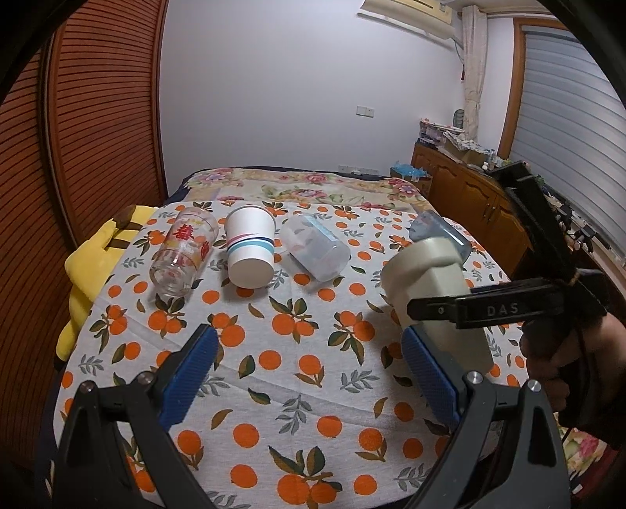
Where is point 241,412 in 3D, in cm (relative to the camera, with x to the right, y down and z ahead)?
(-5.7, 12.6, 16.4)

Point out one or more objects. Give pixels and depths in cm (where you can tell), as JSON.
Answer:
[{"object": "clear plastic cup", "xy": [315, 247]}, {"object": "orange-print cloth", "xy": [297, 352], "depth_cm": 22.0}]

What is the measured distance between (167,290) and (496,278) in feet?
1.756

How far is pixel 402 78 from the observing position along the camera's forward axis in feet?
5.478

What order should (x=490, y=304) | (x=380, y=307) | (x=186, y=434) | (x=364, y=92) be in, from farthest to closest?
1. (x=364, y=92)
2. (x=380, y=307)
3. (x=186, y=434)
4. (x=490, y=304)

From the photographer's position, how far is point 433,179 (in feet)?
6.196

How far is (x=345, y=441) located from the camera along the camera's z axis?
15.4cm

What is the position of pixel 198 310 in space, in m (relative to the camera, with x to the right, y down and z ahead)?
(-0.123, 0.055, 0.240)

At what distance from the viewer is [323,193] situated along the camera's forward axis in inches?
47.47

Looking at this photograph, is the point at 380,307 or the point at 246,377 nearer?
the point at 246,377

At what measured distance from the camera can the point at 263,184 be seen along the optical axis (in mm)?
1226

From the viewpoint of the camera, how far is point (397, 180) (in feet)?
4.811

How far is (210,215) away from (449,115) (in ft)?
8.935

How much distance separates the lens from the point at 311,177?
139.8 centimetres

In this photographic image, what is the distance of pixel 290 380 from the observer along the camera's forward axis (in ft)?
0.641

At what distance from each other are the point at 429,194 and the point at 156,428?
7.624ft

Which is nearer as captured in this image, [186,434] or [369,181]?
[186,434]

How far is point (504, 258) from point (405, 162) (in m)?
1.510
